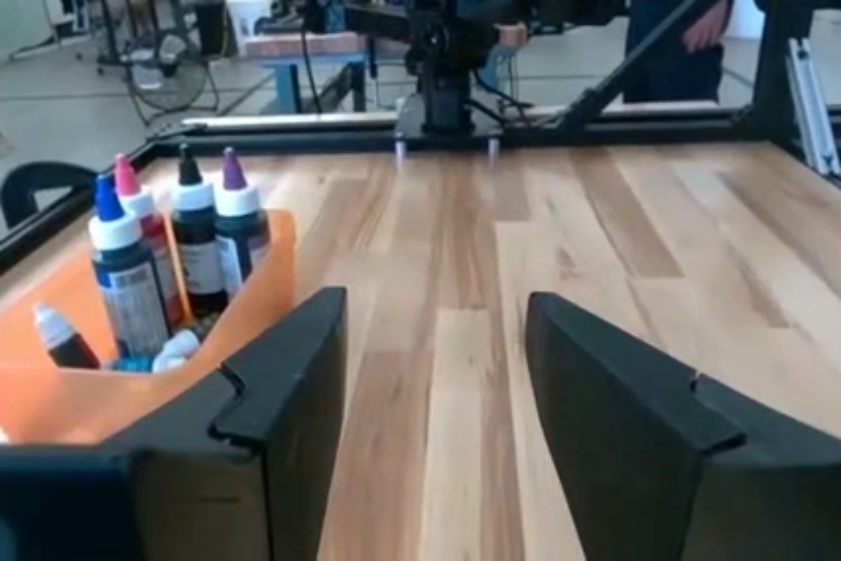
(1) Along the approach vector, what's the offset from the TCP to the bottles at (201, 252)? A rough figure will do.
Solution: 29 centimeters
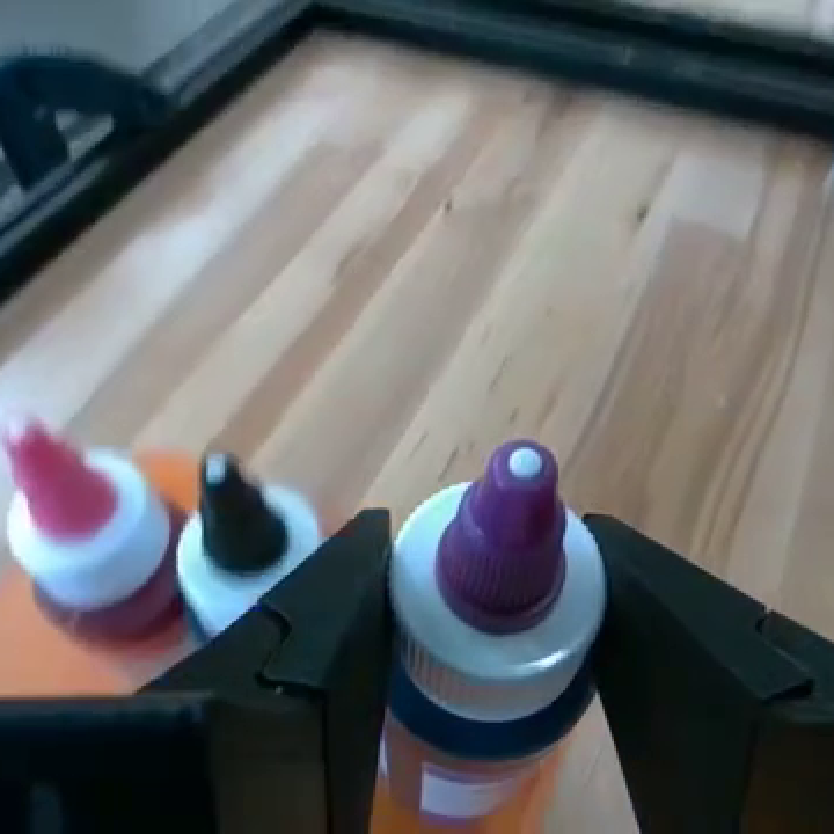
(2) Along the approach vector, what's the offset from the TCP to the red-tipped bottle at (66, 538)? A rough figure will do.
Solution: 2 centimeters
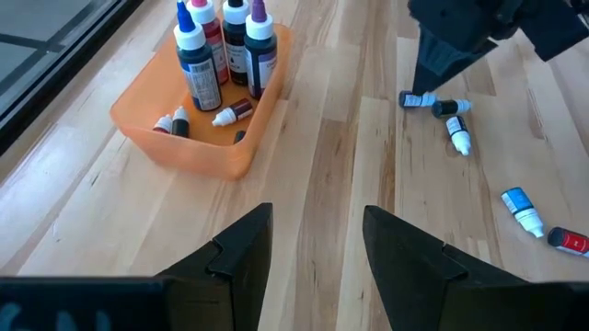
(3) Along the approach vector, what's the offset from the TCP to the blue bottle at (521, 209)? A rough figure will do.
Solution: 16 centimeters
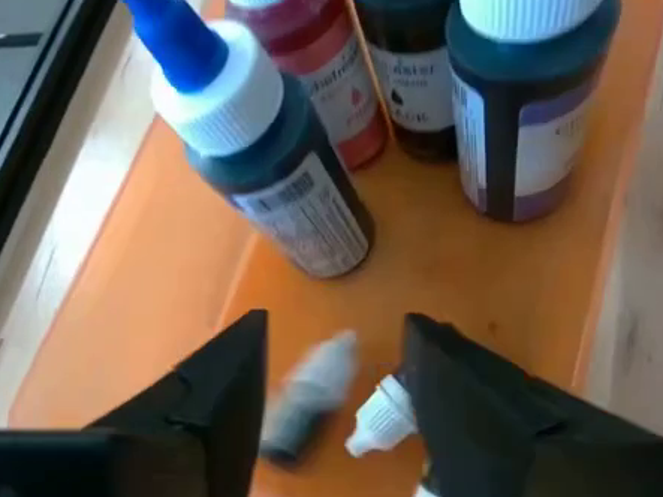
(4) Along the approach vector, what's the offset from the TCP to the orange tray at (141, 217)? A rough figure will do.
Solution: 12 centimeters
